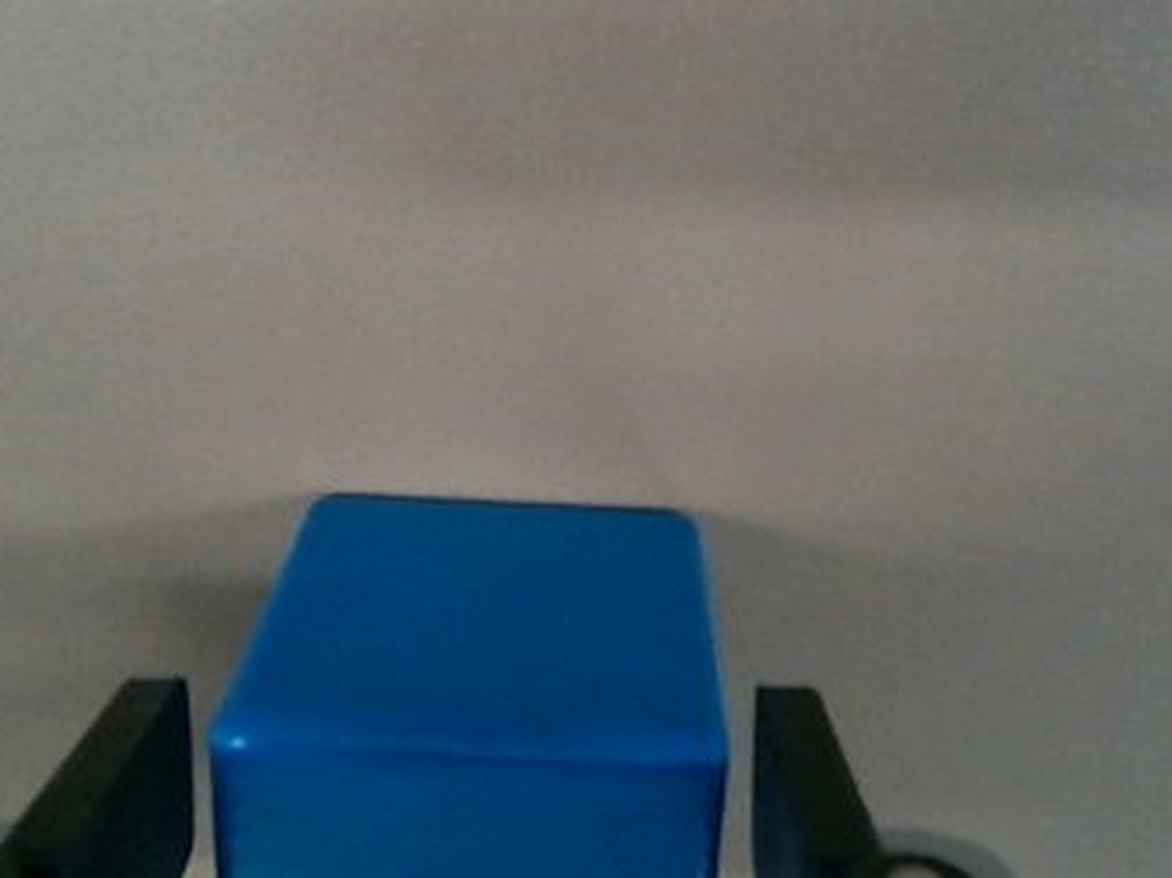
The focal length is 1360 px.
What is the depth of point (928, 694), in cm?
18.6
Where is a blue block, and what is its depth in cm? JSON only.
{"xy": [467, 739], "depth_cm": 13.4}
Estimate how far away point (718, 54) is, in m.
0.160
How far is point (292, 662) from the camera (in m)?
0.143
